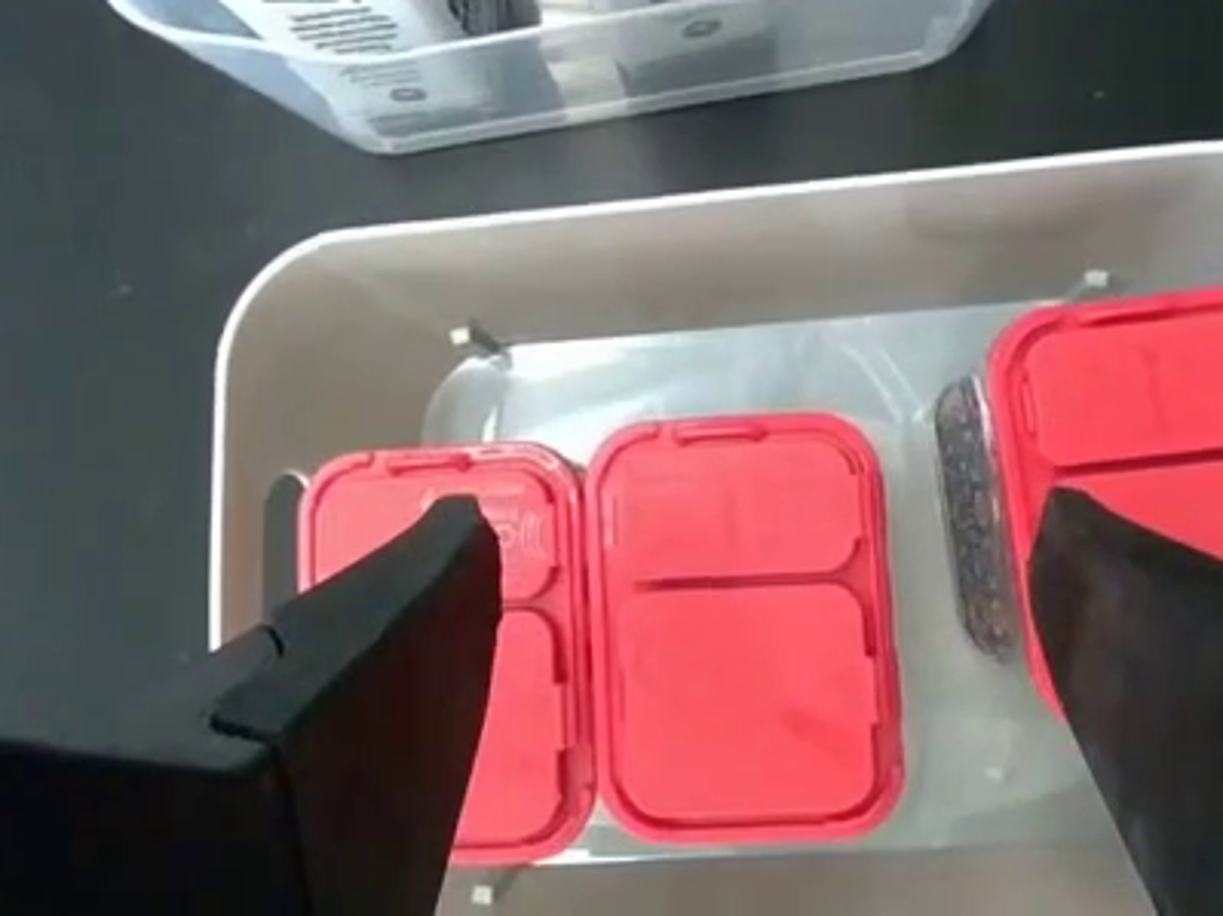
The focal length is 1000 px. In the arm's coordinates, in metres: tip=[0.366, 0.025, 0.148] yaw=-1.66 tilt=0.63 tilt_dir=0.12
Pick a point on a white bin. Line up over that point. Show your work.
White bin: at (816, 219)
Spot straight below the gripper: (784, 574)
Offset right in the image ≈ 0.007 m
Offset up in the image ≈ 0.063 m
Image right, in the arm's axes = (cos(yaw), sin(yaw)) = (cos(-1.66), sin(-1.66)) = (-0.089, -0.996)
Image up, in the arm's axes = (-sin(yaw), cos(yaw)) = (0.996, -0.089)
Move = offset right × image right + offset up × image up = 0.007 × (-0.089, -0.996) + 0.063 × (0.996, -0.089) = (0.062, -0.013) m
Goal = tip + move = (0.366, 0.025) + (0.062, -0.013) = (0.428, 0.012) m
Length of the move = √(0.062² + (-0.013)²) = 0.063 m
Lined up before the move (within 0.02 m)? 0.063 ≥ 0.02, so no
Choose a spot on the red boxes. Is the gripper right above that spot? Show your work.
Red boxes: at (737, 626)
Spot straight below the gripper: (784, 574)
Offset right in the image ≈ -0.007 m
Offset up in the image ≈ -0.008 m
Image right, in the arm's axes = (cos(yaw), sin(yaw)) = (cos(-1.66), sin(-1.66)) = (-0.089, -0.996)
Image up, in the arm's axes = (-sin(yaw), cos(yaw)) = (0.996, -0.089)
Move = offset right × image right + offset up × image up = -0.007 × (-0.089, -0.996) + (-0.008) × (0.996, -0.089) = (-0.007, 0.008) m
Goal = tip + move = (0.366, 0.025) + (-0.007, 0.008) = (0.359, 0.033) m
Length of the move = √((-0.007)² + 0.008²) = 0.011 m
Lined up (within 0.02 m)? 0.011 < 0.02, so yes
